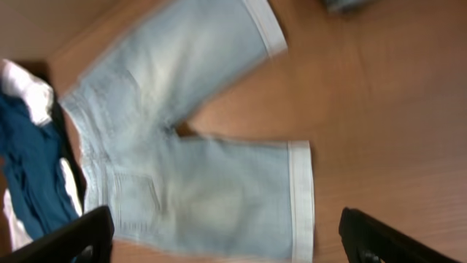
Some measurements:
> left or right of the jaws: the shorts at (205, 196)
left
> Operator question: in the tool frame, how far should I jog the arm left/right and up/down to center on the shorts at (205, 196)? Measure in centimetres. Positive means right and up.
-5.3, -24.0
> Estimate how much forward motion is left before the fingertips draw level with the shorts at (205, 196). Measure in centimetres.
30.0
